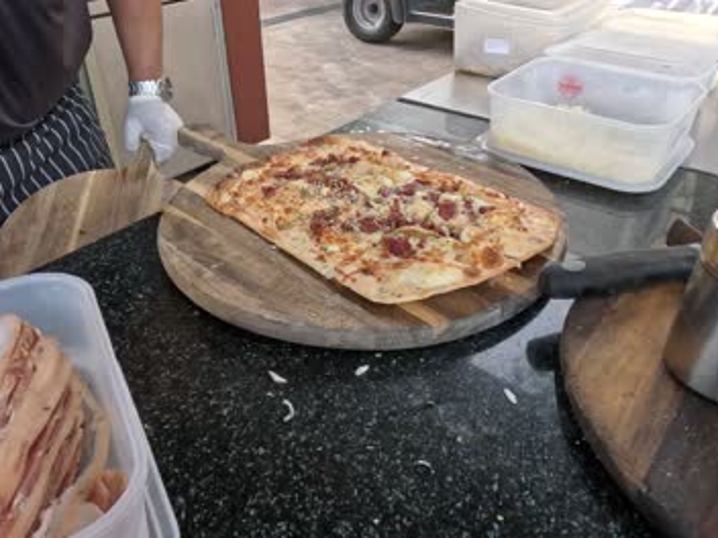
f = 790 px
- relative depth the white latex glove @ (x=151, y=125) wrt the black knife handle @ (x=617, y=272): 18.3 inches
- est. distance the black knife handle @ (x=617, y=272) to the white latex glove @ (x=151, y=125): 28.5 inches
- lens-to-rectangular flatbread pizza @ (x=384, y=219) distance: 32.7 inches
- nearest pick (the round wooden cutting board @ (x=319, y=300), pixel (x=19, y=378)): pixel (x=19, y=378)
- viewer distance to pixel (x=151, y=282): 29.8 inches
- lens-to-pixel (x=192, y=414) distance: 24.2 inches
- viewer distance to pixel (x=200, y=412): 24.3 inches
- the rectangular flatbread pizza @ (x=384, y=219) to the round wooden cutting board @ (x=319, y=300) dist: 6.4 inches
